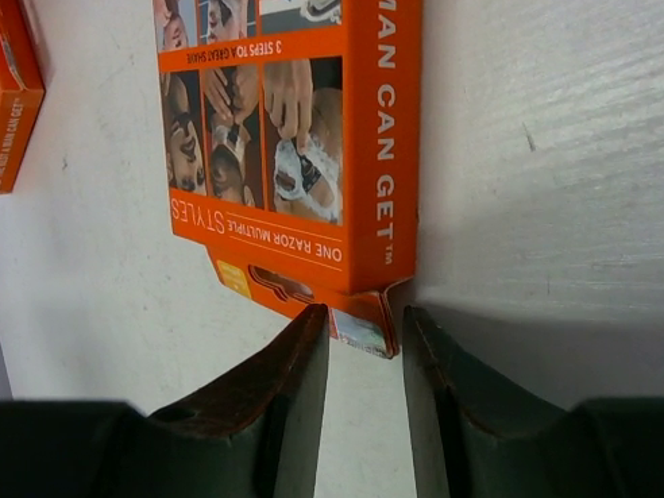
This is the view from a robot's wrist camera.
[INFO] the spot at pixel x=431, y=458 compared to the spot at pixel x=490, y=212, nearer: spot at pixel x=431, y=458
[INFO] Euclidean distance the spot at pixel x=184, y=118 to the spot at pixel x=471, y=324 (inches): 4.5
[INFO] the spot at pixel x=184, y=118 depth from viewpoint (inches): 7.0
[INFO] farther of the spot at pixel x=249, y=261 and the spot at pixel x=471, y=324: spot at pixel x=249, y=261
